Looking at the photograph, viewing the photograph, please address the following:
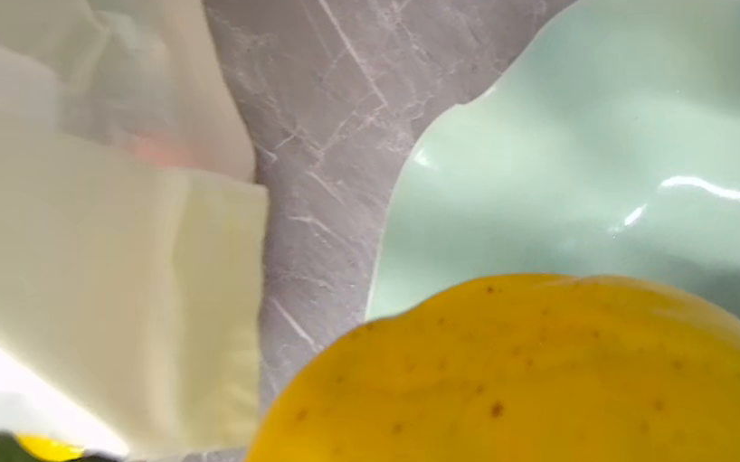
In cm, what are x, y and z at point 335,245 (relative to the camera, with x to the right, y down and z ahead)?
(-1.3, 0.6, 30.8)

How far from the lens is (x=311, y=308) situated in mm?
322

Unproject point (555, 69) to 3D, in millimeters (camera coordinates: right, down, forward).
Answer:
(55, -46, 173)

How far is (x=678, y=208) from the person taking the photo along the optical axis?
0.656 feet

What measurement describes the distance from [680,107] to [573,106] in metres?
0.04

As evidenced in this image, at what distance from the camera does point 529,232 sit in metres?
0.21

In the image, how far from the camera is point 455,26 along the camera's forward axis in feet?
0.83

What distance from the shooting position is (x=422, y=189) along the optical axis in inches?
7.81

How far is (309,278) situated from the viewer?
0.32 meters

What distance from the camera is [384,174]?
0.29 metres

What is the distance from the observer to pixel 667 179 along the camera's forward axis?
0.20 meters

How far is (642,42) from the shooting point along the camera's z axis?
16.0cm

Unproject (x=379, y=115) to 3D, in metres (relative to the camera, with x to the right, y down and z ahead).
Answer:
(0.007, -0.049, 0.283)
